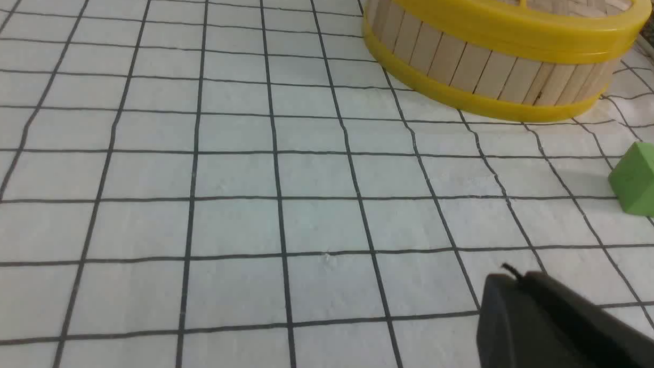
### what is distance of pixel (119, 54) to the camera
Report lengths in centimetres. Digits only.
35.9

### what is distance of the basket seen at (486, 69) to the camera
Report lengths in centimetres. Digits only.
35.0

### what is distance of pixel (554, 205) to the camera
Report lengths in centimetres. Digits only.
31.1

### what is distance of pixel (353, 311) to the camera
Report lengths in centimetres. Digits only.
23.4

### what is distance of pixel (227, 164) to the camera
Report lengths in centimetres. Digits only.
29.3

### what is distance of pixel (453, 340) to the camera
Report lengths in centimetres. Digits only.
23.1

